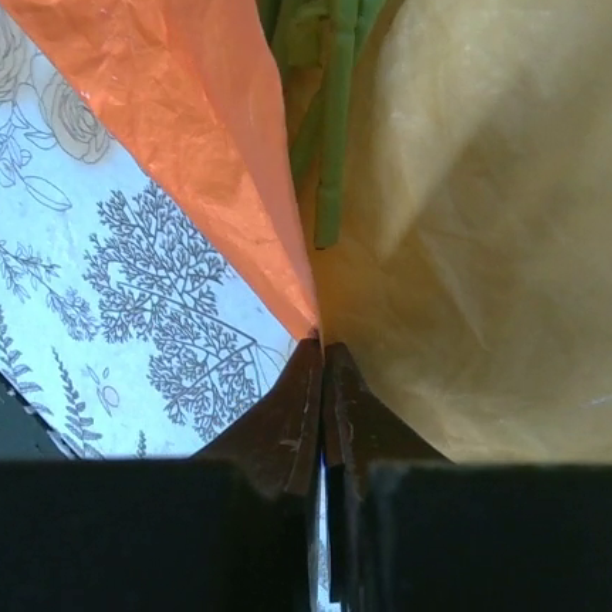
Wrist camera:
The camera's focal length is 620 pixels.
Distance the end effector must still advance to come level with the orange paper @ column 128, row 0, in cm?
5.5 centimetres
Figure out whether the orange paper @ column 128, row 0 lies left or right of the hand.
left
